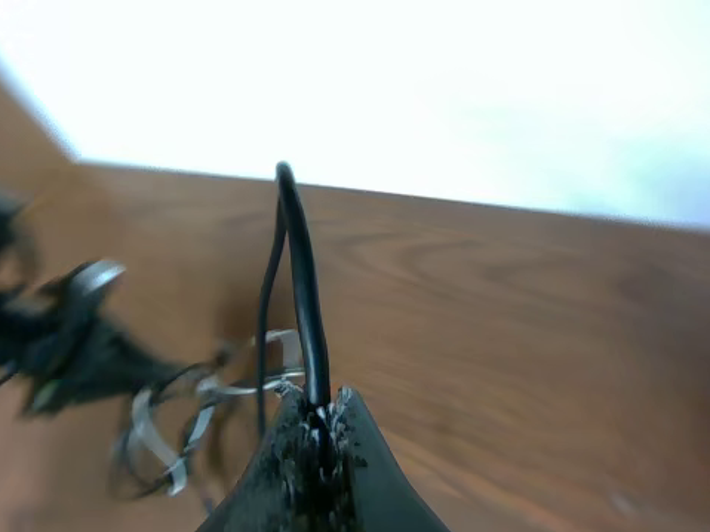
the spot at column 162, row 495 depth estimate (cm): 50.9
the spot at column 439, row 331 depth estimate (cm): 54.0
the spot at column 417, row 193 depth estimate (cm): 67.0
